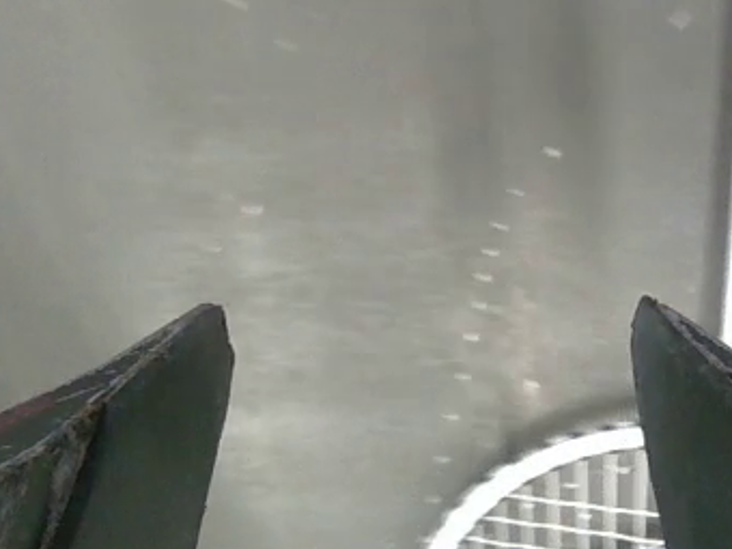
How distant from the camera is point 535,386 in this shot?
0.26m

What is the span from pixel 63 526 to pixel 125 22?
21.4cm

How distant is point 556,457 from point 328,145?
4.64 inches

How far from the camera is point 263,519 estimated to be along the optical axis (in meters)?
0.30

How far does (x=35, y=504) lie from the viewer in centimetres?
8.2

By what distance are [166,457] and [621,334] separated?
0.17 m

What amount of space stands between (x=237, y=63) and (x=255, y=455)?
0.432 feet

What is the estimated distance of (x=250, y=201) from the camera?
10.77 inches

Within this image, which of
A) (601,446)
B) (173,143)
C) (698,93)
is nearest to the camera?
(698,93)

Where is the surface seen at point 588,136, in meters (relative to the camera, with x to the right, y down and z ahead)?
(0.064, -0.040, 0.236)

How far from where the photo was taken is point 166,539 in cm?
11.9

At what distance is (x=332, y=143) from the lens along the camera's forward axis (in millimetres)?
260

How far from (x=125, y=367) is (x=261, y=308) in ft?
0.55

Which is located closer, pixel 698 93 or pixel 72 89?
pixel 698 93

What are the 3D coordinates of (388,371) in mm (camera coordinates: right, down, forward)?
(8, 31, 275)

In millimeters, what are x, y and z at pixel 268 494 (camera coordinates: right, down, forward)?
(-33, 75, 301)

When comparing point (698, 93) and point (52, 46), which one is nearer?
point (698, 93)

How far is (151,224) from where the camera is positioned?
0.29m

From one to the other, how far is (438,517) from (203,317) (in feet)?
0.56

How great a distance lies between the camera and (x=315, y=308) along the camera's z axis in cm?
27.7

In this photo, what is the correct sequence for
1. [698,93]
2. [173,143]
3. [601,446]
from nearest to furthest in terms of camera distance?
[698,93] < [601,446] < [173,143]

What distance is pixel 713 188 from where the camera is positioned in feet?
0.75

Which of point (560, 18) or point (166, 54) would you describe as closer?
point (560, 18)
